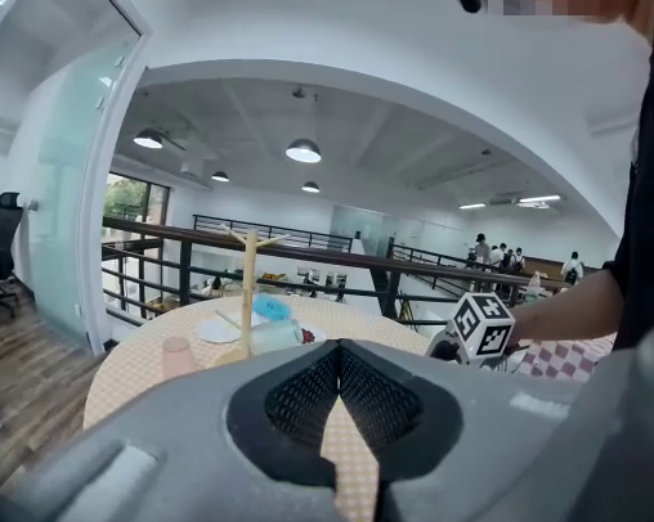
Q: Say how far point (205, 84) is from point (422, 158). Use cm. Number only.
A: 537
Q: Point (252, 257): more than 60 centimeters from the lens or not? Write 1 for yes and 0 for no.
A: 0
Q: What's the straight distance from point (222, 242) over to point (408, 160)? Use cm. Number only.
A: 551
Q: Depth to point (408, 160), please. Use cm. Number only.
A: 485
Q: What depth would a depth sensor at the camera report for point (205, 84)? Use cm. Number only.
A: 244
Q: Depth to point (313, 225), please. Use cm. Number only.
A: 664
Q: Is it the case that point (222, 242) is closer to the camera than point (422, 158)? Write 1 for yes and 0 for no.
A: 1
